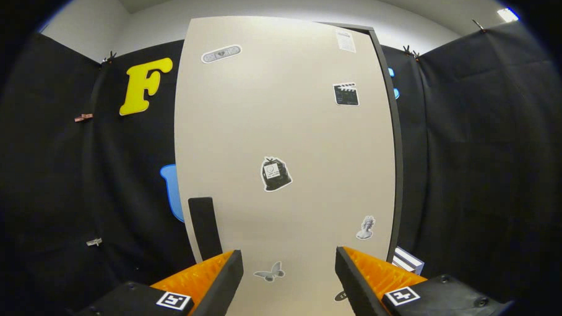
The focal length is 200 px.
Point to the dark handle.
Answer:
(205, 227)

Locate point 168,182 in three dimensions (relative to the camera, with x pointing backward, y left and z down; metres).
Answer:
(-0.707, 0.445, 0.107)

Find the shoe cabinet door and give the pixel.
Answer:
[282, 170]

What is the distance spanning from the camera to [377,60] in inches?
12.70

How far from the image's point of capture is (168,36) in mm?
741

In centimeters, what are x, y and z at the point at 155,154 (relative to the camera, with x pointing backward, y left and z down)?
(-71.2, 50.7, -1.9)

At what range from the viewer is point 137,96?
27.48 inches

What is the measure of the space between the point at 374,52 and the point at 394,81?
2.391 ft

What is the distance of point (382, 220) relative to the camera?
0.320 m

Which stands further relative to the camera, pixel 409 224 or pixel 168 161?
pixel 409 224

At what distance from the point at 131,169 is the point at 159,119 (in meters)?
0.274

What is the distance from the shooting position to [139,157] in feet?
2.298

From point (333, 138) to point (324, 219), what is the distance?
0.142m

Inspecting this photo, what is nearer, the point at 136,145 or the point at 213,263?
the point at 213,263

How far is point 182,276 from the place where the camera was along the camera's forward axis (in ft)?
0.294

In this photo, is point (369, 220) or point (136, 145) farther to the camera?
point (136, 145)

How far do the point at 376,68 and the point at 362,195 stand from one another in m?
0.272

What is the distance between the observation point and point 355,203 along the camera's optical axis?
0.307m

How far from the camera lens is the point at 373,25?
880mm
